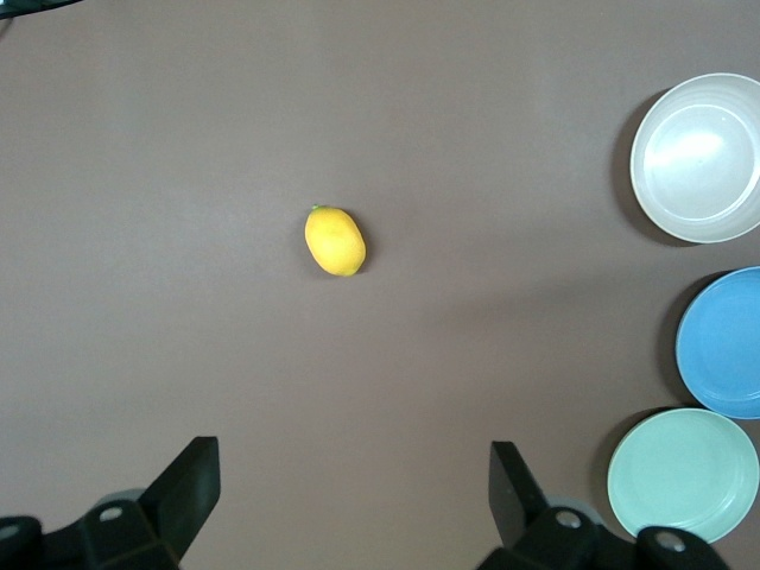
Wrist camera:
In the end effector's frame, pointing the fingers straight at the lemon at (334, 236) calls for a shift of 4.7 cm left and 9.1 cm up.
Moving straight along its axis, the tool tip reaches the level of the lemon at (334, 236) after 37.0 cm.
